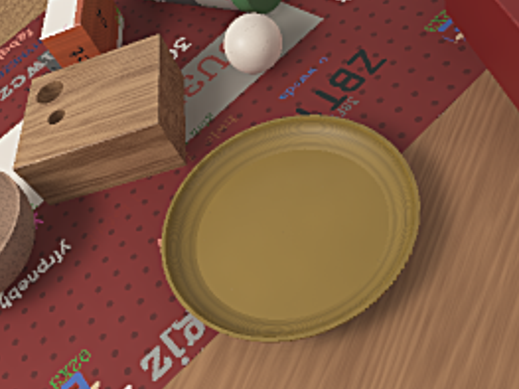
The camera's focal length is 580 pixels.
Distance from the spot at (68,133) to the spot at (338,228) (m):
0.184 m
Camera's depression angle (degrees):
50°
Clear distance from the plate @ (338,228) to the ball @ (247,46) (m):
0.051 m
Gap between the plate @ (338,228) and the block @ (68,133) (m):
0.021 m
